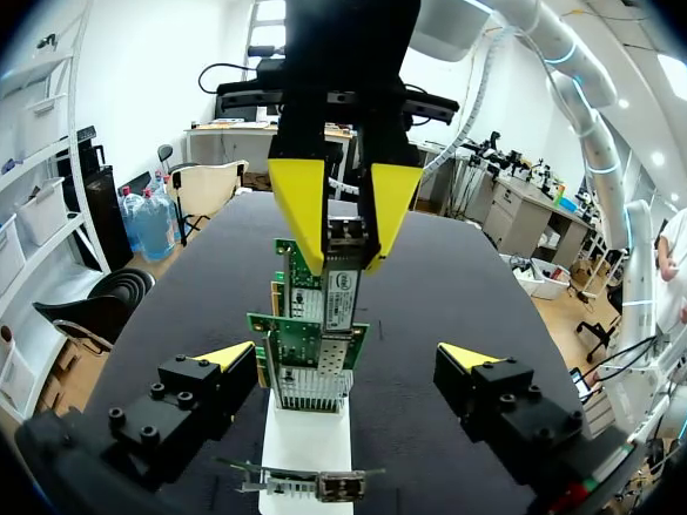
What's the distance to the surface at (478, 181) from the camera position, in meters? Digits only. 2.117
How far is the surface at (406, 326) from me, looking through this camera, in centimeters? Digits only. 32.3
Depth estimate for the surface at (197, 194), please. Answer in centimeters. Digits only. 119.2
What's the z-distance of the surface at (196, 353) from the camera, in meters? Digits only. 0.237
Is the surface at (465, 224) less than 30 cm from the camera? no
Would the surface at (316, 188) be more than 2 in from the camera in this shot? yes
